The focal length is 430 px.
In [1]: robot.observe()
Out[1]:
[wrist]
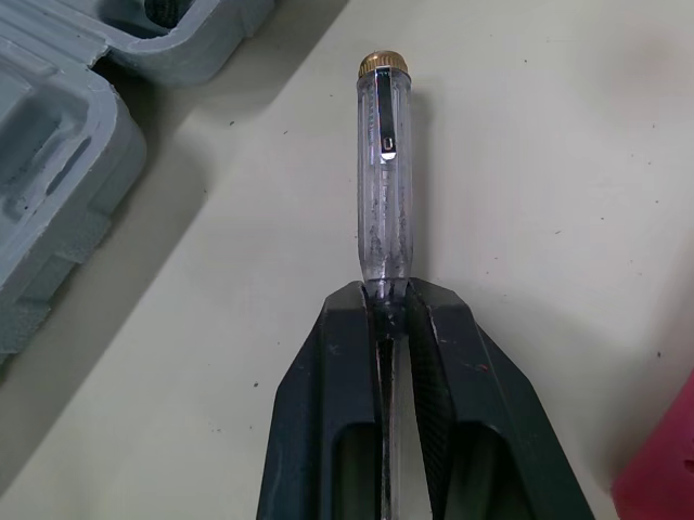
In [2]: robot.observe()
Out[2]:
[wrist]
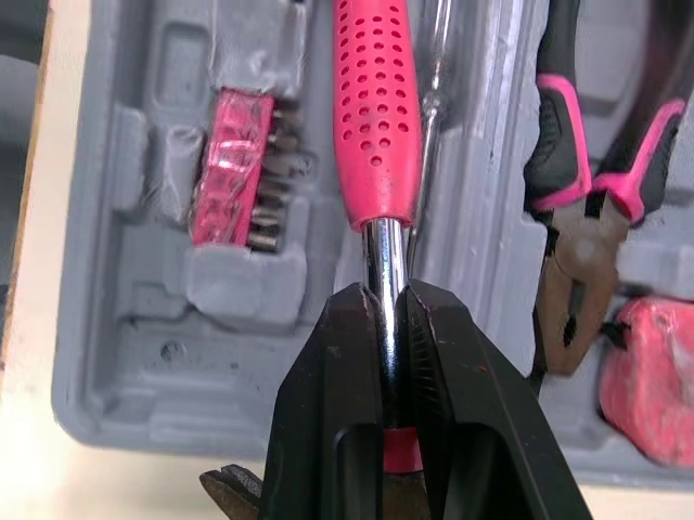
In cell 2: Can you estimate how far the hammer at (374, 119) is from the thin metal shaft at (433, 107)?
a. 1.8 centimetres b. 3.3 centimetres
b. 3.3 centimetres

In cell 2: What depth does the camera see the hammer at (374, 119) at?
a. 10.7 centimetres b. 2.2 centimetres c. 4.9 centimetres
a. 10.7 centimetres

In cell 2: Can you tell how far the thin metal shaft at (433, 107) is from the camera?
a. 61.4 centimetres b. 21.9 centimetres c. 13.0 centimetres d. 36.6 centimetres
c. 13.0 centimetres

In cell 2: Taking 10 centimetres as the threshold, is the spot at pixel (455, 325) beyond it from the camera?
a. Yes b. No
b. No

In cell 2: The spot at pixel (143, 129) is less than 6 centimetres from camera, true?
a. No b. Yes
a. No

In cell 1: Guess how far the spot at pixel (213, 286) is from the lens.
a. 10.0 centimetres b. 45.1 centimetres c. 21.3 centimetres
a. 10.0 centimetres

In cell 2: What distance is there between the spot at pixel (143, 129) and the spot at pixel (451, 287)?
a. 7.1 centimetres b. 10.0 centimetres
b. 10.0 centimetres

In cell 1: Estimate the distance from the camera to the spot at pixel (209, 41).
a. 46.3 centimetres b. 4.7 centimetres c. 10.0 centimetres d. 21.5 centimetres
c. 10.0 centimetres

